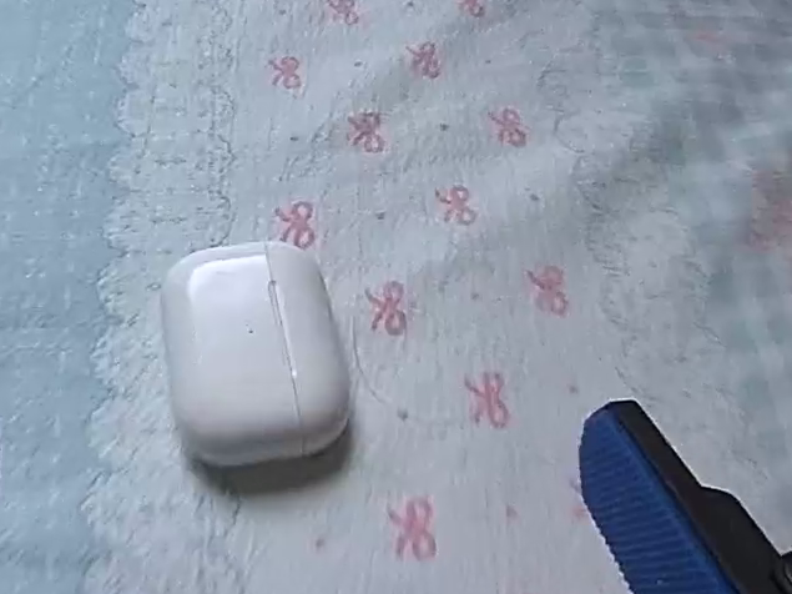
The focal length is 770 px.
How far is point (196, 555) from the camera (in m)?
0.17
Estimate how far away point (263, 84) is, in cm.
25.7
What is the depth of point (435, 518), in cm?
17.7
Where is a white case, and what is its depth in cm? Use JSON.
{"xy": [253, 352], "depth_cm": 18.8}
